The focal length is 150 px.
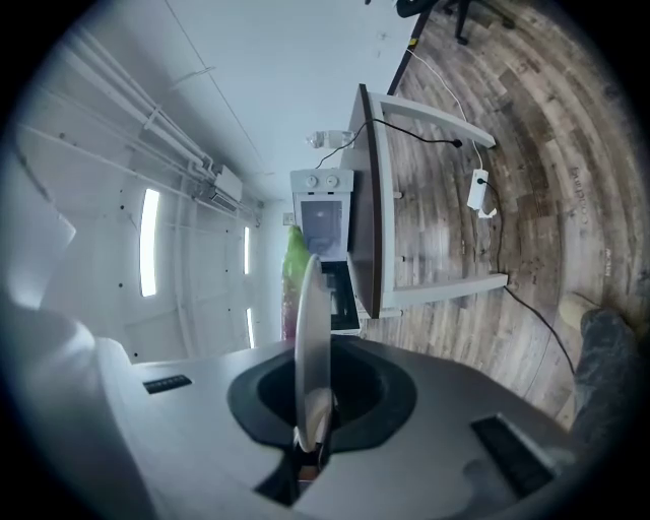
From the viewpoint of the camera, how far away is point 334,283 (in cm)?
66.0

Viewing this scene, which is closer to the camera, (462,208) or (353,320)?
(353,320)

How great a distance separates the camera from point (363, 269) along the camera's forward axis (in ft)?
1.698

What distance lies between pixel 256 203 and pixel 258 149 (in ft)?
8.339

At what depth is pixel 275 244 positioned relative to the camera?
486.6 centimetres

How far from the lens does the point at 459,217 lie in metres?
0.808

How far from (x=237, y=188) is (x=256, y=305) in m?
3.760

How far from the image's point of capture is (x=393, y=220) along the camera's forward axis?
0.416 m

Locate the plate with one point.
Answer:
(310,326)

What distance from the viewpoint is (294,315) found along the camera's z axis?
0.114 m

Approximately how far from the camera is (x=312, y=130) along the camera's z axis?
1950mm

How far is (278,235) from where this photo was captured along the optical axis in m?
4.883

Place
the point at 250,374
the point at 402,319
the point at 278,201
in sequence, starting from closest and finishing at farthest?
the point at 250,374 → the point at 402,319 → the point at 278,201

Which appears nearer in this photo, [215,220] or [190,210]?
[190,210]

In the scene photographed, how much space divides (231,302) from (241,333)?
45.22 inches

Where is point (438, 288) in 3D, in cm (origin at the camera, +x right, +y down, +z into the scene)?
(37.1, 10.2, 44.3)

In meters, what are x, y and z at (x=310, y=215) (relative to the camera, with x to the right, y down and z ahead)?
(-0.072, -0.185, 0.651)

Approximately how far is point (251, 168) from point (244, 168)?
15.9 cm
